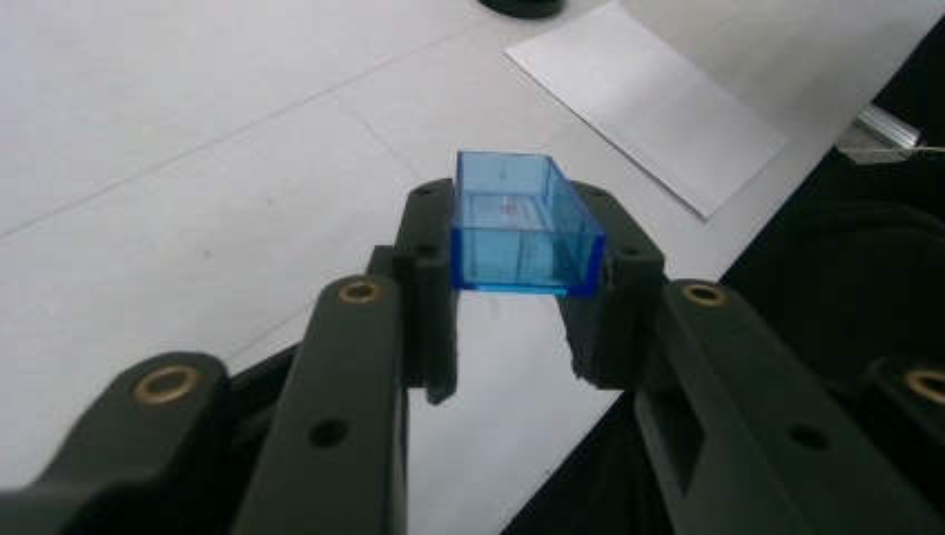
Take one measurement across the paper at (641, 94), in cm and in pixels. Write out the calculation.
True span ≈ 14.6 cm
Edge pixels: (559, 27), (746, 179)
Apparent span = sqrt((746 - 559)^2 + (179 - 27)^2) = 241 px
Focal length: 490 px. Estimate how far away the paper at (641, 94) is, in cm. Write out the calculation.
Distance = focal length * true span / apparent span = 490 * 14.6 / 241 = 29.7 cm
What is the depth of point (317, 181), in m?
0.22
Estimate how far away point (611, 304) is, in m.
0.09
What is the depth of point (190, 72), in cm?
23.5
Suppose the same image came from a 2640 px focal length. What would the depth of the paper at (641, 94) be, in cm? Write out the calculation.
Distance = focal length * true span / apparent span = 2640 * 14.6 / 241 = 159.9 cm
